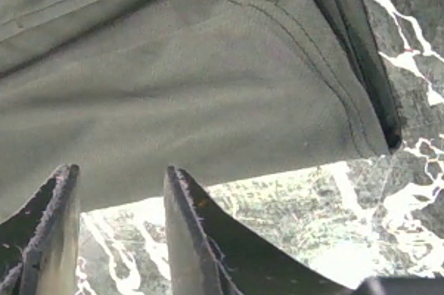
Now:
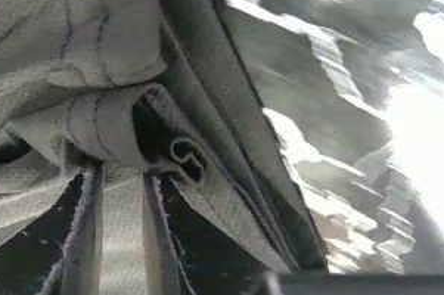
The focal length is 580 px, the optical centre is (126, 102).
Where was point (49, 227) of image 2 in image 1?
on the gripper
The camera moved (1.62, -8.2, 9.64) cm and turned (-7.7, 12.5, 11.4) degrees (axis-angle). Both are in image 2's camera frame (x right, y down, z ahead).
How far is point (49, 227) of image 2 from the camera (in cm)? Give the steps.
Match in image 1: it moves with the camera, so can't triangulate
Depth by eye: about 10.1 cm
